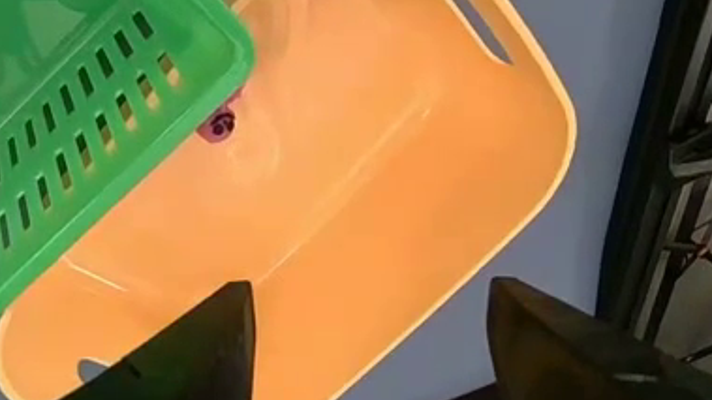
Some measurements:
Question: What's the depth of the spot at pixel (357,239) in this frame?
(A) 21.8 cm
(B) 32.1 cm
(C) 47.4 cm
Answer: (A)

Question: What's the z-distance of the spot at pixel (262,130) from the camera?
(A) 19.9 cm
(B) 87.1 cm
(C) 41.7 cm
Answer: (A)

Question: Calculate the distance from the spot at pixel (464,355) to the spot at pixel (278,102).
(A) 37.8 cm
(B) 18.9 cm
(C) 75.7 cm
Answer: (B)

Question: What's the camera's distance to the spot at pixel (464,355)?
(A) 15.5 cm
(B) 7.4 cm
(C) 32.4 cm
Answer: (C)

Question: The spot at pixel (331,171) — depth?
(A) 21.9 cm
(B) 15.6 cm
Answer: (A)

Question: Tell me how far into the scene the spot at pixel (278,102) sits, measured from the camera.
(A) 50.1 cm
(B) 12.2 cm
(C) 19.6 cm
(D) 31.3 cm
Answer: (C)

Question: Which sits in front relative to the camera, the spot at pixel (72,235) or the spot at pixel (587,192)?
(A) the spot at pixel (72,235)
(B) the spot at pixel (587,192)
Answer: (A)

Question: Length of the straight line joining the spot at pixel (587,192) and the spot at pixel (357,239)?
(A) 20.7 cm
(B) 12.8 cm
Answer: (B)

